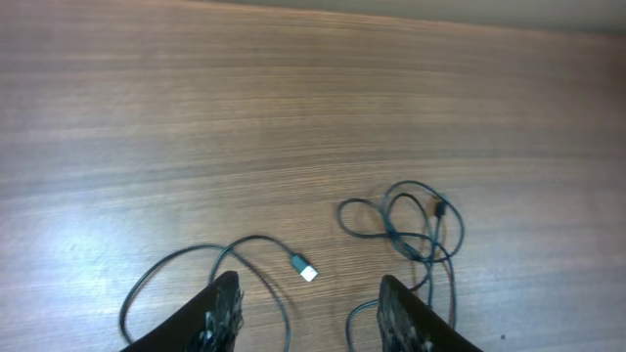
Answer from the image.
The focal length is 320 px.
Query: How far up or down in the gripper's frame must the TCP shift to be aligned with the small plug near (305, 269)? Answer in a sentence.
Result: You'd move 0.159 metres down.
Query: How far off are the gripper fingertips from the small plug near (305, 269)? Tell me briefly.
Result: 0.242 metres away.
